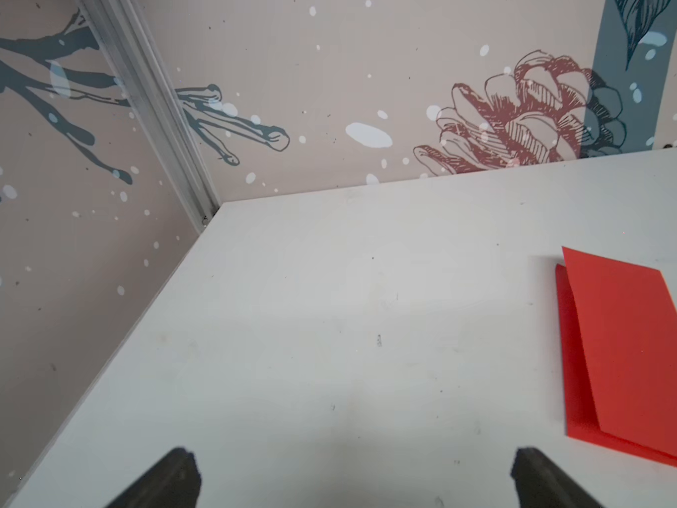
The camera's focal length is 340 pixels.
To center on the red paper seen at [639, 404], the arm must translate right.
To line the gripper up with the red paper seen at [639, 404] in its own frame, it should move 15.5 centimetres to the right and 5.5 centimetres down.
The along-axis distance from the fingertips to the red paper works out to 7.0 centimetres.
